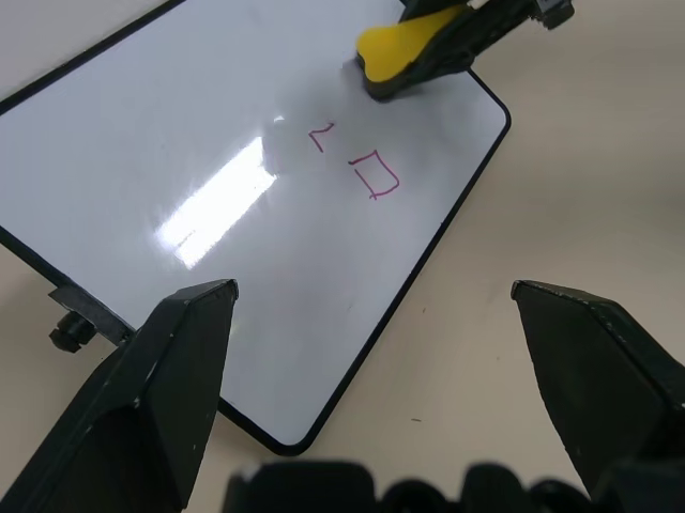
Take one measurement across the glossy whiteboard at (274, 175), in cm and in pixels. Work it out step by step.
Actual size ≈ 17.9 cm
Opposite edges: (116, 44), (404, 283)
Apparent size = √((404 - 116)² + (283 - 44)²) = 374 px
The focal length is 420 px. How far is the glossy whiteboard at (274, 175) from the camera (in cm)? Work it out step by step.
Depth = focal length × actual size / apparent size = 420 × 17.9 / 374 = 20.1 cm
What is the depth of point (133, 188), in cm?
17.3
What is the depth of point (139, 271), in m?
0.17
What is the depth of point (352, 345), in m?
0.21
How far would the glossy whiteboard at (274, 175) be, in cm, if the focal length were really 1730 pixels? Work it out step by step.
Depth = focal length × actual size / apparent size = 1730 × 17.9 / 374 = 82.8 cm
